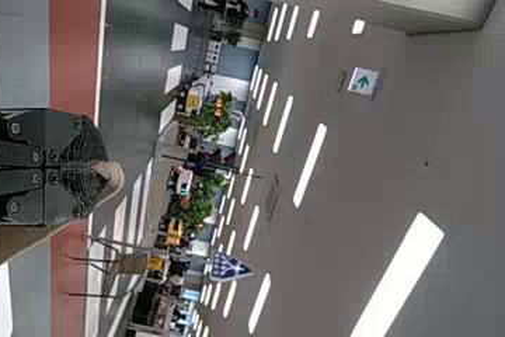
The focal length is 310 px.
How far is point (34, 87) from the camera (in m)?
2.046
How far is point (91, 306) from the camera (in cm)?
458.8
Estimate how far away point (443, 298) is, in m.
1.707
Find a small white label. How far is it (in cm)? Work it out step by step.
Location: (365, 77)
Edges: (350, 78), (375, 84)
Apparent span = sqrt((375 - 350)^2 + (84 - 78)^2) = 26 px
Physical span: about 23.8 cm
Distance from the camera = focal length * physical span / apparent span = 310 * 23.8 / 26 = 283.8 cm
